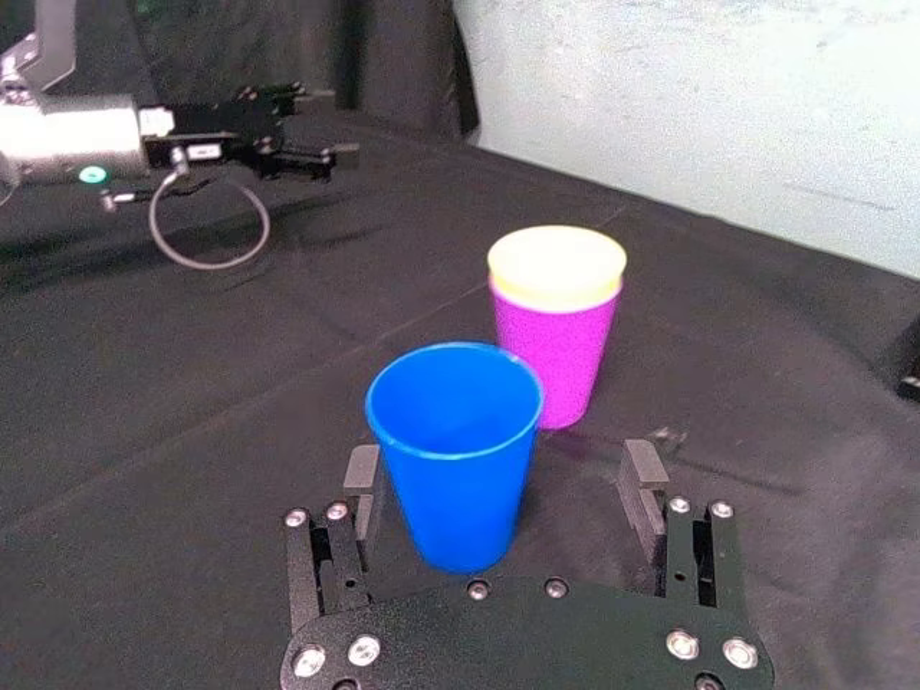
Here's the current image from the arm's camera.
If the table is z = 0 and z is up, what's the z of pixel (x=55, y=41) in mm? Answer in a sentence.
It's 171 mm up.

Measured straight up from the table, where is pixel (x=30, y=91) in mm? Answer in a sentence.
Its height is 145 mm.

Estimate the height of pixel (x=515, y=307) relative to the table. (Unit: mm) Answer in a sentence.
Its height is 79 mm.

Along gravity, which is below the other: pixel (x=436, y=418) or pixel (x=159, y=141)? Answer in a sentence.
Pixel (x=436, y=418) is lower.

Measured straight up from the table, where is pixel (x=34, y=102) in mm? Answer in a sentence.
It's 139 mm up.

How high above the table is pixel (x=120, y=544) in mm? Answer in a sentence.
It's 0 mm up.

